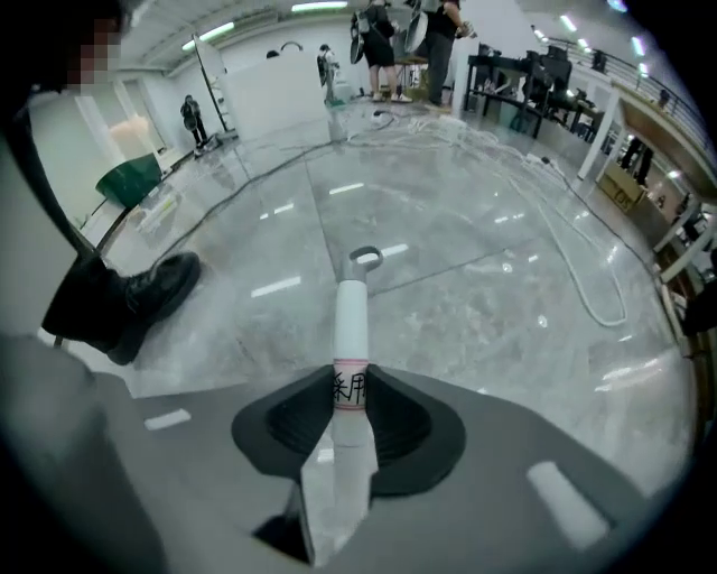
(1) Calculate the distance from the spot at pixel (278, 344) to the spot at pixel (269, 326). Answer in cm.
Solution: 2.8 centimeters.
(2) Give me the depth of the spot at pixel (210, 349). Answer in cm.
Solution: 19.0 centimeters.
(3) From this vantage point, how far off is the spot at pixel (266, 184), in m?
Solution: 0.412 meters.
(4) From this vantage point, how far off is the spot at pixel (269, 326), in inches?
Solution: 7.9 inches.
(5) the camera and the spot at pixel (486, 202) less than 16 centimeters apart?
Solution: Nope.
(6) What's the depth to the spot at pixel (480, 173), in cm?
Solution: 36.2 centimeters.
